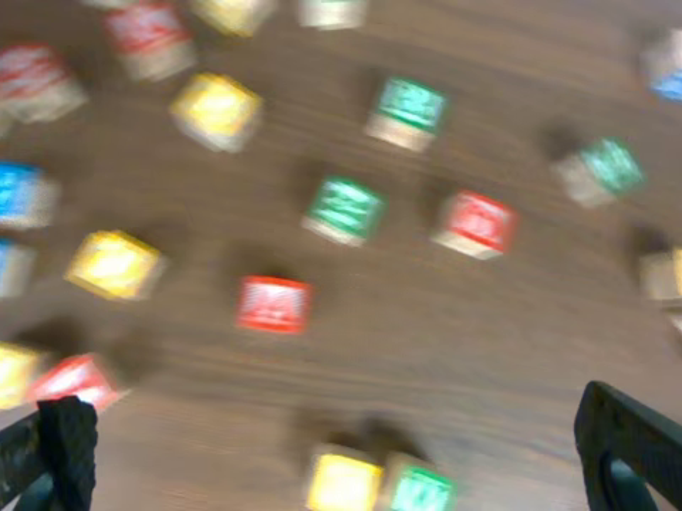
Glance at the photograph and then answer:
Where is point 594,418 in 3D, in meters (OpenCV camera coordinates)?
(0.046, 0.030, 0.085)

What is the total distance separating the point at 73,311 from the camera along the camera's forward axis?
0.917 ft

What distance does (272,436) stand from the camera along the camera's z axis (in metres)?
0.285

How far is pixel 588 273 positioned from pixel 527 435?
121 mm

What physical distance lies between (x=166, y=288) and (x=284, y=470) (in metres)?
0.135

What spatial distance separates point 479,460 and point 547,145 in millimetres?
228

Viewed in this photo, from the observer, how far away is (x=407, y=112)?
30.1cm

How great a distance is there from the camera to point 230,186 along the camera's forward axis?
30.7 centimetres

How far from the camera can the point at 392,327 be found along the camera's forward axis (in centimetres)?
30.7

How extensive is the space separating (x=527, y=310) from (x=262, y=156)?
0.691ft

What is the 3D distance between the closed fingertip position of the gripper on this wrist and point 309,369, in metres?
0.204

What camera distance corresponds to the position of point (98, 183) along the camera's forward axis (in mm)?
295

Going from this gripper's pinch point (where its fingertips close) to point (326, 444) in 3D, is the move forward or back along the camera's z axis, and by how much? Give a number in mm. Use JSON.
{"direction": "forward", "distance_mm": 194}

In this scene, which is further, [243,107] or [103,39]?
[103,39]

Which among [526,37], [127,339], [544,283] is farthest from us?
[526,37]

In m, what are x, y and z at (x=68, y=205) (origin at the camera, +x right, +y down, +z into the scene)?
(-0.176, -0.033, 0.289)

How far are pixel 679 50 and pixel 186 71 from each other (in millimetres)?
356

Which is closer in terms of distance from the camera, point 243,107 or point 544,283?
point 243,107

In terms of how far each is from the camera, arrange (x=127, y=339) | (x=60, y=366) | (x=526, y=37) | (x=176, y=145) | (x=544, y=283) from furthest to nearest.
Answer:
(x=526, y=37) → (x=544, y=283) → (x=176, y=145) → (x=127, y=339) → (x=60, y=366)

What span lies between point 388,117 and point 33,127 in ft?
0.768

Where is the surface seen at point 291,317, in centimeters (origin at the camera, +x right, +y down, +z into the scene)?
(-2.9, 3.6, 26.9)

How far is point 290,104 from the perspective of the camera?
1.060 feet

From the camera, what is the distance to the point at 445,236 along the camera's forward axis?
31.4 cm

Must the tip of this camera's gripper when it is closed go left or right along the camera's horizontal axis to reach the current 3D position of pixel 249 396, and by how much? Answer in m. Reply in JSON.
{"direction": "left", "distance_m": 0.053}

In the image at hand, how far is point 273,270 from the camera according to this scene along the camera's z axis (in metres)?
0.302

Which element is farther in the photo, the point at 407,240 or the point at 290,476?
the point at 407,240

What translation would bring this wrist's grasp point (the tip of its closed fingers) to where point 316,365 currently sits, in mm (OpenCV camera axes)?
(-11, 37, 201)
